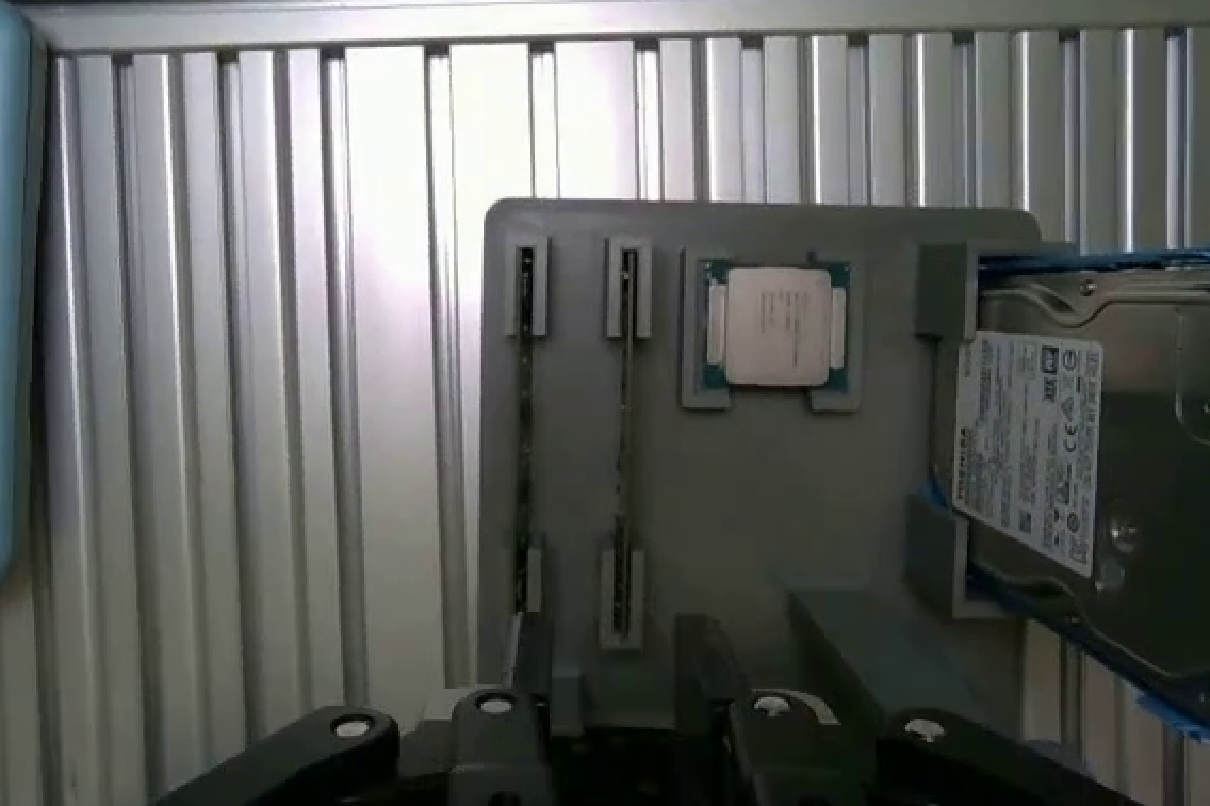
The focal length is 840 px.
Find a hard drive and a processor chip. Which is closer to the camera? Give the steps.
Hard drive: at (1064, 461), depth ≈ 22.8 cm
Processor chip: at (776, 327), depth ≈ 29.8 cm
Comparison: 22.8 < 29.8
Closer: hard drive
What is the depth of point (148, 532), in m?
0.321
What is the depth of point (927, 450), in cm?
31.3
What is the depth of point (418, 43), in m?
0.317
